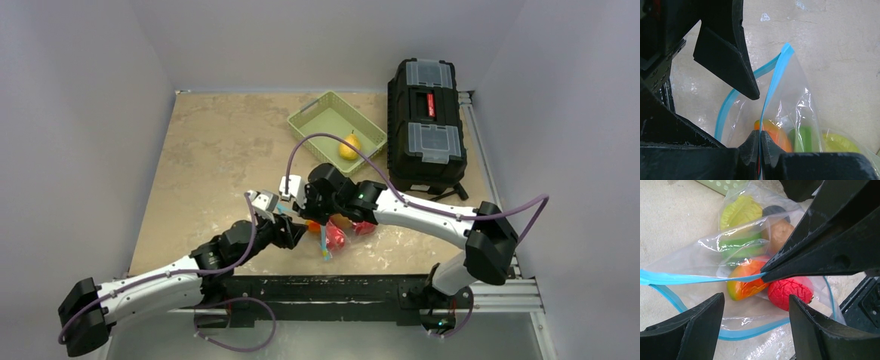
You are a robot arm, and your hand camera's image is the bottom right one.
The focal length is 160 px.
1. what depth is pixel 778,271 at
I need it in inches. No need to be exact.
5 inches
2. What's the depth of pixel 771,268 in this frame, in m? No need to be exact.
0.13 metres
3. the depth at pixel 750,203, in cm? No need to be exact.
27 centimetres
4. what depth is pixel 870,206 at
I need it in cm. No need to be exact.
6 centimetres
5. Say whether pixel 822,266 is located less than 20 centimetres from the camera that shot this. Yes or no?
yes
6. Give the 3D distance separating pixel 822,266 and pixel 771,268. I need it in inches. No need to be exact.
2 inches
